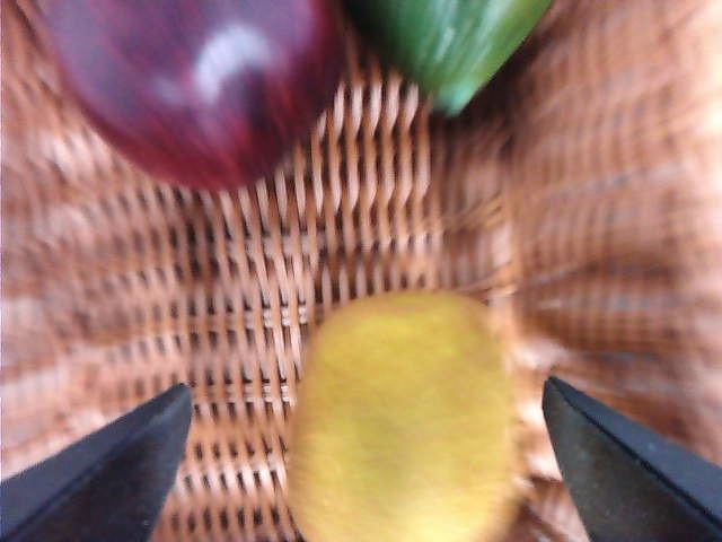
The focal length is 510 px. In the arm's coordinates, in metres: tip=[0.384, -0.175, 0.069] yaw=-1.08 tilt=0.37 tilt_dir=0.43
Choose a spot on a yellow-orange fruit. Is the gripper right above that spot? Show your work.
Yellow-orange fruit: pixel (406, 419)
Going straight down, the gripper lands at: (374, 394)
Gap right in the image ~ 0.006 m
Gap up in the image ~ -0.001 m
Image right, in the arm's axes = (cos(yaw), sin(yaw)) = (cos(-1.08), sin(-1.08)) = (0.471, -0.882)
Image up, in the arm's axes = (-sin(yaw), cos(yaw)) = (0.882, 0.471)
Move = gap right * image right + gap up * image up = 0.006 * (0.471, -0.882) + (-0.001) * (0.882, 0.471) = (0.002, -0.006) m
Goal = tip + move = (0.384, -0.175) + (0.002, -0.006) = (0.386, -0.181) m
Distance to move = sqrt(0.002**2 + (-0.006)**2) = 0.006 m
Lined up (within 0.02 m)? 0.006 < 0.02, so yes
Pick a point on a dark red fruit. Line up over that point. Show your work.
Dark red fruit: pixel (193, 85)
Going straight down, the gripper lands at: (374, 394)
Gap right in the image ~ -0.034 m
Gap up in the image ~ 0.064 m
Image right, in the arm's axes = (cos(yaw), sin(yaw)) = (cos(-1.08), sin(-1.08)) = (0.471, -0.882)
Image up, in the arm's axes = (-sin(yaw), cos(yaw)) = (0.882, 0.471)
Move = gap right * image right + gap up * image up = -0.034 * (0.471, -0.882) + 0.064 * (0.882, 0.471) = (0.040, 0.060) m
Goal = tip + move = (0.384, -0.175) + (0.040, 0.060) = (0.424, -0.115) m
Distance to move = sqrt(0.040**2 + 0.060**2) = 0.072 m
Lined up to begin with (within 0.02 m)? 0.072 >= 0.02, so no
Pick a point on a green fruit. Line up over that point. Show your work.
Green fruit: pixel (451, 38)
Going straight down, the gripper lands at: (374, 394)
Gap right in the image ~ 0.016 m
Gap up in the image ~ 0.077 m
Image right, in the arm's axes = (cos(yaw), sin(yaw)) = (cos(-1.08), sin(-1.08)) = (0.471, -0.882)
Image up, in the arm's axes = (-sin(yaw), cos(yaw)) = (0.882, 0.471)
Move = gap right * image right + gap up * image up = 0.016 * (0.471, -0.882) + 0.077 * (0.882, 0.471) = (0.075, 0.022) m
Goal = tip + move = (0.384, -0.175) + (0.075, 0.022) = (0.459, -0.153) m
Distance to move = sqrt(0.075**2 + 0.022**2) = 0.078 m
Lined up to begin with (within 0.02 m)? 0.078 >= 0.02, so no
